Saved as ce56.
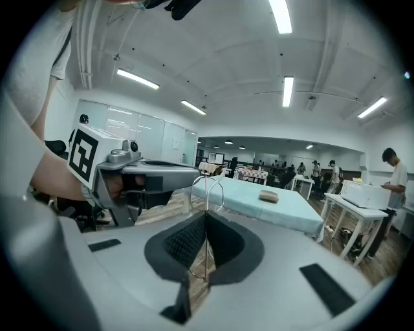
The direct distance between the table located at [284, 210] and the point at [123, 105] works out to 444cm.
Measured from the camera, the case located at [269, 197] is 66cm away.
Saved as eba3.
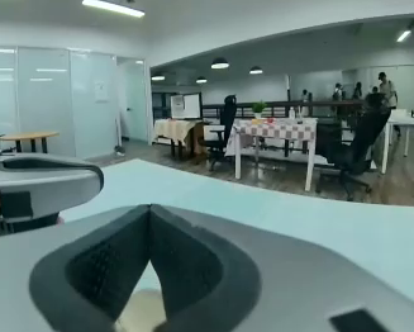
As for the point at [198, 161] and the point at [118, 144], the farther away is the point at [118, 144].
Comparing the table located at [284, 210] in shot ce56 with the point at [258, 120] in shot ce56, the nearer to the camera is the table located at [284, 210] in shot ce56.
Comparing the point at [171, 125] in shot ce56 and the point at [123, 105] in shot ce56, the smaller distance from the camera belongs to the point at [123, 105] in shot ce56.
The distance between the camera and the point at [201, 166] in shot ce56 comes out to 405cm.
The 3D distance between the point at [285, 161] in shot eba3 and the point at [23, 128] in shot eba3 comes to 456cm.
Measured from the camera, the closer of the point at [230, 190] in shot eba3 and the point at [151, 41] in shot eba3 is the point at [230, 190] in shot eba3.
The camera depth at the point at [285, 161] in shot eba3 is 324cm.
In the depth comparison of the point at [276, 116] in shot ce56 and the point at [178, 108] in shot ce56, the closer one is the point at [276, 116] in shot ce56.
